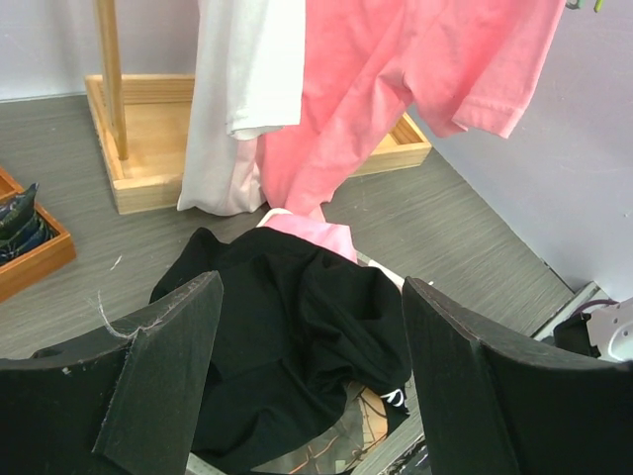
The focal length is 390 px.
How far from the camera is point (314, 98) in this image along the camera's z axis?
48.2cm

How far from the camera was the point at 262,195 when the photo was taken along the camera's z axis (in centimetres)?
59.3

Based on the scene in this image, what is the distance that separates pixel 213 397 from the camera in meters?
0.30

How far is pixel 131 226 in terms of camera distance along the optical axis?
52.0 cm

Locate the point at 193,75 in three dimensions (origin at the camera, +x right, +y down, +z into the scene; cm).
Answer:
(-21.4, -28.4, 66.9)

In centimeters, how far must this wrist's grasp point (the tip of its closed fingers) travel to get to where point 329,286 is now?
19.6

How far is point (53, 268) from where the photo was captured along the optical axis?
45.2cm

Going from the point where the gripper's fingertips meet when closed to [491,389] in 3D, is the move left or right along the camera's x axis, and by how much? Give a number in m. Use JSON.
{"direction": "right", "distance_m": 0.037}

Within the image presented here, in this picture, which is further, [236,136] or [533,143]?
[533,143]

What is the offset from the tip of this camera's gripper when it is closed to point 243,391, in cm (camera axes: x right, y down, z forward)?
(-5.6, 10.4, 15.7)

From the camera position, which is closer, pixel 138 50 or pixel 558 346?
pixel 558 346

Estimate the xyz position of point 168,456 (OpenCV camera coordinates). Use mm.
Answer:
(-38, 56, 98)

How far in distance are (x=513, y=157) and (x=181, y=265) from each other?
0.70 m

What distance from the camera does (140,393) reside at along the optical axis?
0.08 meters

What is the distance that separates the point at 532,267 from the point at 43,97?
888 millimetres

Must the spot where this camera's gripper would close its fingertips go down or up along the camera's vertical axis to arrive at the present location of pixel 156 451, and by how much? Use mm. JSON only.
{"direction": "down", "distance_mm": 33}

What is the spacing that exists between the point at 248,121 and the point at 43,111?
51.9cm

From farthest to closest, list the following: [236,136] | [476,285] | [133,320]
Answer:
1. [476,285]
2. [236,136]
3. [133,320]

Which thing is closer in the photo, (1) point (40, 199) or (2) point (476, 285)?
(1) point (40, 199)

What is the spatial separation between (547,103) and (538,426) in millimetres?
810

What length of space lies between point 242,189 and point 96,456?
1.610 ft

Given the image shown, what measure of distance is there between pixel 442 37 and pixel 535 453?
1.197 feet

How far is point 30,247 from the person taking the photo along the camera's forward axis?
16.55 inches

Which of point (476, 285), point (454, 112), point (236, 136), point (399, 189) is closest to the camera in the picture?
point (236, 136)

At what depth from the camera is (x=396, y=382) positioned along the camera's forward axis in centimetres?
32.1

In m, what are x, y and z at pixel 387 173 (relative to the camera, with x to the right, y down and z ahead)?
(0.137, -0.127, 0.752)

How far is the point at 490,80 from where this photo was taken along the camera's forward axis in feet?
1.04
